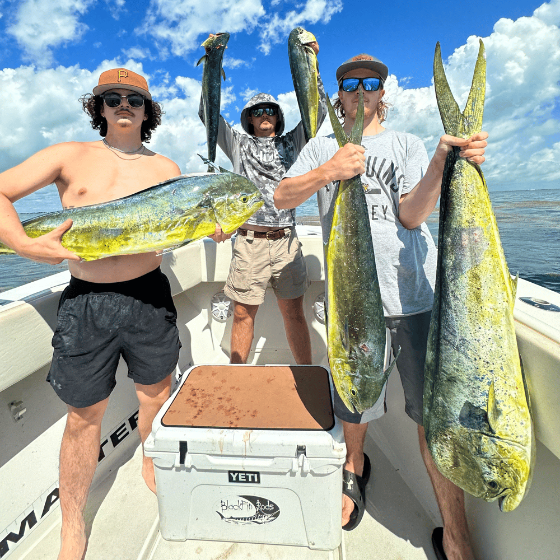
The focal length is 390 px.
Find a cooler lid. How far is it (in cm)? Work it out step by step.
Pixel: (253, 398)
Endpoints: (171, 401), (329, 396)
Size in the image = √((329 − 171)² + (401 − 396)²) = 158 px
Actual size ≈ 54.0 cm
Depth = focal length × actual size / size in the image = 390 × 54.0 / 158 = 133.3 cm
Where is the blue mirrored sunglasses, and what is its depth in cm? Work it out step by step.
Pixel: (358, 81)
Endpoints: (338, 84), (381, 83)
Size in the image = √((381 − 338)² + (84 − 83)²) = 43 px
Actual size ≈ 14.5 cm
Depth = focal length × actual size / size in the image = 390 × 14.5 / 43 = 131.5 cm
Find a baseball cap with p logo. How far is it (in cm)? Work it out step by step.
Pixel: (122, 82)
Endpoints: (99, 80), (147, 84)
Size in the image = √((147 − 99)² + (84 − 80)²) = 48 px
Actual size ≈ 17.2 cm
Depth = focal length × actual size / size in the image = 390 × 17.2 / 48 = 139.8 cm
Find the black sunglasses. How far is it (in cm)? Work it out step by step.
Pixel: (118, 98)
Endpoints: (101, 98), (143, 101)
Size in the image = √((143 − 101)² + (101 − 98)²) = 42 px
Actual size ≈ 15.0 cm
Depth = focal length × actual size / size in the image = 390 × 15.0 / 42 = 139.3 cm
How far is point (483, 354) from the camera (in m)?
0.996
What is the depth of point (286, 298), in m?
2.018
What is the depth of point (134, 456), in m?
1.801
